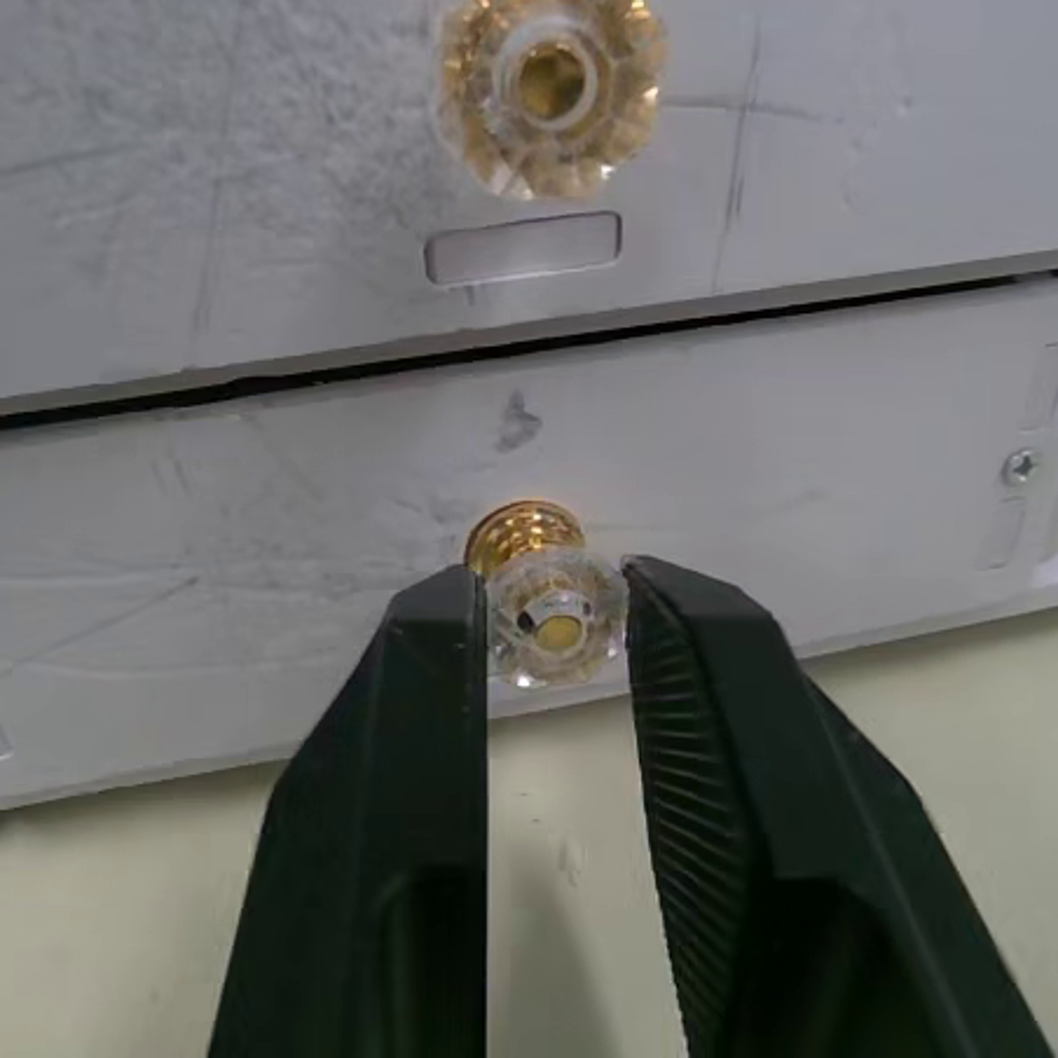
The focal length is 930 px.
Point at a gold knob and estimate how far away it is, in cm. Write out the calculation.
Position in the image: (553, 50)
Opposite edges: (440, 68), (659, 78)
Apparent size = √((659 − 440)² + (78 − 68)²) = 219 px
Physical size ≈ 2.0 cm
Distance = focal length × physical size ÷ apparent size = 930 × 2.0 ÷ 219 = 8.5 cm
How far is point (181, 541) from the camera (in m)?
0.104
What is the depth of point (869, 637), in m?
0.132
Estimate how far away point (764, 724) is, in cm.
6.7
